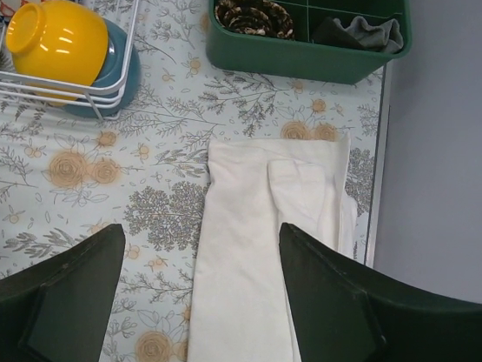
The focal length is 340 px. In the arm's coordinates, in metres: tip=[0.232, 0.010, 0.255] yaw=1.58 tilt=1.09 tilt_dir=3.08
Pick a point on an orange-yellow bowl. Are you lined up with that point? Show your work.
Orange-yellow bowl: pixel (56, 39)
Where the gripper would land if it went straight down: (173, 250)
Offset right in the picture ≈ -0.121 m
Offset up in the picture ≈ 0.192 m
Picture right, in the arm's axes = (cos(yaw), sin(yaw)) = (cos(1.58), sin(1.58)) = (-0.009, 1.000)
Picture up, in the arm's axes = (-sin(yaw), cos(yaw)) = (-1.000, -0.009)
Move = offset right * picture right + offset up * picture up = -0.121 * (-0.009, 1.000) + 0.192 * (-1.000, -0.009) = (-0.191, -0.123) m
New position = tip + move = (0.232, 0.010) + (-0.191, -0.123) = (0.041, -0.113) m
Length of the move = sqrt((-0.191)^2 + (-0.123)^2) = 0.227 m
Lined up (within 0.02 m)? 0.227 >= 0.02, so no
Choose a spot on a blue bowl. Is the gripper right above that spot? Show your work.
Blue bowl: pixel (110, 74)
Where the gripper would land if it went straight down: (173, 250)
Offset right in the picture ≈ -0.073 m
Offset up in the picture ≈ 0.179 m
Picture right, in the arm's axes = (cos(yaw), sin(yaw)) = (cos(1.58), sin(1.58)) = (-0.009, 1.000)
Picture up, in the arm's axes = (-sin(yaw), cos(yaw)) = (-1.000, -0.009)
Move = offset right * picture right + offset up * picture up = -0.073 * (-0.009, 1.000) + 0.179 * (-1.000, -0.009) = (-0.178, -0.075) m
New position = tip + move = (0.232, 0.010) + (-0.178, -0.075) = (0.054, -0.065) m
Length of the move = sqrt((-0.178)^2 + (-0.075)^2) = 0.193 m
Lined up (within 0.02 m)? 0.193 >= 0.02, so no
